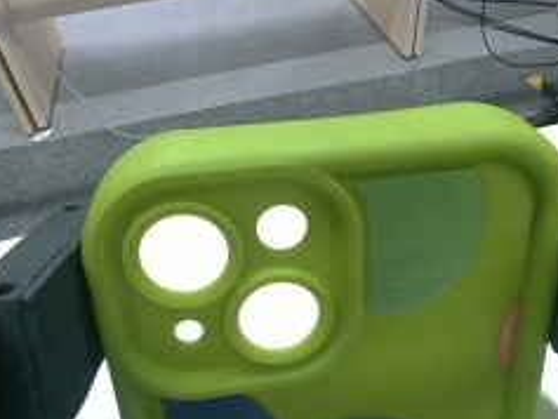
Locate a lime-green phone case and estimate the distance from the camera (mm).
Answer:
[337, 290], 82 mm

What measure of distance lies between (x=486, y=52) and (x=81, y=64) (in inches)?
55.76

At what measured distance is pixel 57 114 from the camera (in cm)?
161.2

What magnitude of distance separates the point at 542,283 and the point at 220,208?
0.177 ft

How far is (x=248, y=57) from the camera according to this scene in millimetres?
1763

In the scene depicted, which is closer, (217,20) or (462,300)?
(462,300)

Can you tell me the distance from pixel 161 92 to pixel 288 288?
5.475 ft

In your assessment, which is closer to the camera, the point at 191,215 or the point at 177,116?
the point at 191,215

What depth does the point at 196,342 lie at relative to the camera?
85 millimetres

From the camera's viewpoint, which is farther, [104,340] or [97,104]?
[97,104]

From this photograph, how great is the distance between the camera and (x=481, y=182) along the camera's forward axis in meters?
0.08

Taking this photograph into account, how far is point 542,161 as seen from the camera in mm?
76

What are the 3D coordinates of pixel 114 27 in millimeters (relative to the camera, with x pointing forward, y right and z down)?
(2033, -668, -741)

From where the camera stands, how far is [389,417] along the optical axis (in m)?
0.09

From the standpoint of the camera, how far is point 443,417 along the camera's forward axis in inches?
3.74

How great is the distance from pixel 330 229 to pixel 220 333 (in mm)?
25

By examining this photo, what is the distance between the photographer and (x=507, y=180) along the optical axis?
78 millimetres

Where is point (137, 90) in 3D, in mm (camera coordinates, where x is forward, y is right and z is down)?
(1677, -469, -396)
